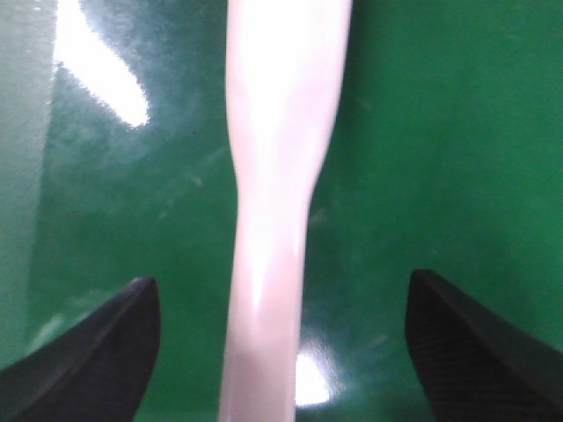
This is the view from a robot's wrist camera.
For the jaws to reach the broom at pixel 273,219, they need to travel 0 centimeters left, 1 centimeter up and 3 centimeters forward.
